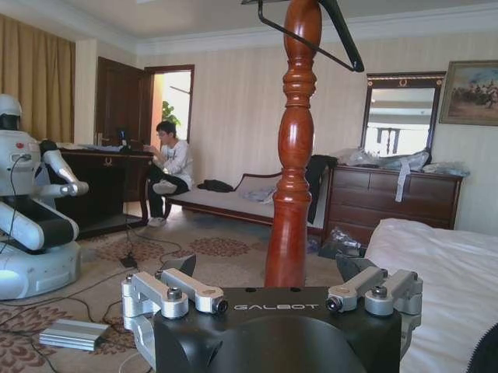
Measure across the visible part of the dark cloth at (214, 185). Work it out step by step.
Real span ≈ 42.4 cm
Opposite edges: (202, 183), (233, 189)
Span in the image = sqrt((233 - 202)^2 + (189 - 183)^2) = 32 px
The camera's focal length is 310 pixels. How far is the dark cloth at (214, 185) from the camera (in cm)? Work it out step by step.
Depth = focal length * real span / span in the image = 310 * 42.4 / 32 = 410.8 cm
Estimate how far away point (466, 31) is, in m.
2.995
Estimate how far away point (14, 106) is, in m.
1.852
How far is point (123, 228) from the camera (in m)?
3.169
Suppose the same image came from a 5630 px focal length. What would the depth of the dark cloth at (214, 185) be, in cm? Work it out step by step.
Depth = focal length * real span / span in the image = 5630 * 42.4 / 32 = 7459.8 cm
